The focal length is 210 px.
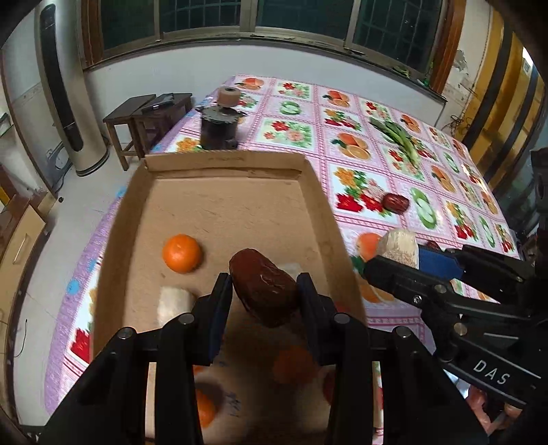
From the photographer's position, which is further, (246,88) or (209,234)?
(246,88)

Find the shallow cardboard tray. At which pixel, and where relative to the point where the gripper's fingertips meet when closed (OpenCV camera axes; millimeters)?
[219,164], offset (-53, -107, 113)

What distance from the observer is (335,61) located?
920mm

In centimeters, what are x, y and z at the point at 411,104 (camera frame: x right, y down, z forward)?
(100.1, -80.9, 98.3)

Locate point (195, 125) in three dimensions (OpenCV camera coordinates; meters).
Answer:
(-0.118, -0.172, 0.327)

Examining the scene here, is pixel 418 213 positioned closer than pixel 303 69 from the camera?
Yes

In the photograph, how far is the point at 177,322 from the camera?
0.07 meters

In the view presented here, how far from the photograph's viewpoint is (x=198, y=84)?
3.785ft

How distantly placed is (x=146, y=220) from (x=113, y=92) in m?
1.81

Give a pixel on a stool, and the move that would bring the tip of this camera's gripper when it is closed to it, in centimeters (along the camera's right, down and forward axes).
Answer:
(147, 119), offset (-68.5, -65.5, 87.6)

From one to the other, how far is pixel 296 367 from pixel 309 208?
17.2 centimetres

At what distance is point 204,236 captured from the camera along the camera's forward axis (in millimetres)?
206

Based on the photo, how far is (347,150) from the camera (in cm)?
34.0

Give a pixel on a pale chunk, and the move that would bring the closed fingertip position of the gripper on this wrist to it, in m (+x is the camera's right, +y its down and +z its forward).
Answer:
(174, 301), offset (-0.065, 0.022, 0.008)

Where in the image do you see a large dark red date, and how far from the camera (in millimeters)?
(265, 287), 103 millimeters

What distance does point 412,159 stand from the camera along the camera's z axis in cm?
34.5

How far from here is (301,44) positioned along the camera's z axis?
0.88 m

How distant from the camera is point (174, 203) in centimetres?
22.6

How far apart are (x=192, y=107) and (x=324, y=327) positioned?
5.234 feet

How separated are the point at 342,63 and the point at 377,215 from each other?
3.944 ft

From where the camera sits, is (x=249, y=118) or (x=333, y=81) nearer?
(x=249, y=118)
